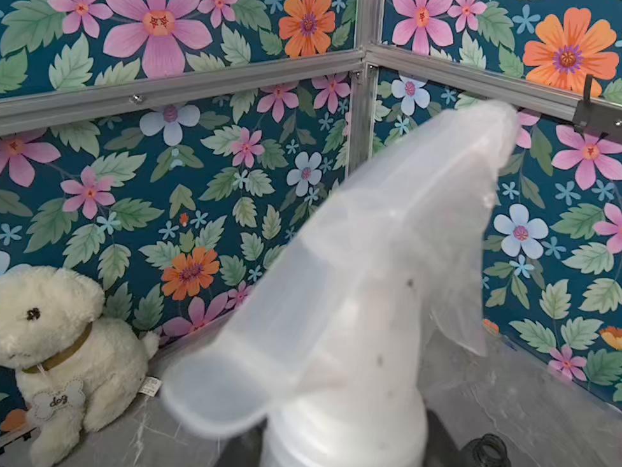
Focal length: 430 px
(1) Distance of the point at x=529, y=462 relative to the point at x=134, y=381? Give it in cm.
Solution: Close to 53.9 cm.
(2) Checking: how far is the point at x=121, y=323 from my camera right now? Give it in cm.
Solution: That's 62.5 cm.
(3) Is the point at x=134, y=381 out past 200 cm from the camera?
Solution: no
(4) Given the point at x=564, y=67 and the point at x=354, y=14, return the one farther from the camera.
Solution: The point at x=354, y=14 lies farther out.
(5) Need depth of the point at x=575, y=313 from the camera. Give it in cm.
Solution: Looks like 65.7 cm.
(6) is the point at x=529, y=462 closer than 90 cm to the camera
Solution: yes
(7) how far is the point at x=564, y=67 from the point at x=354, y=14 in real life
Give it in cm.
Solution: That's roughly 36.5 cm.
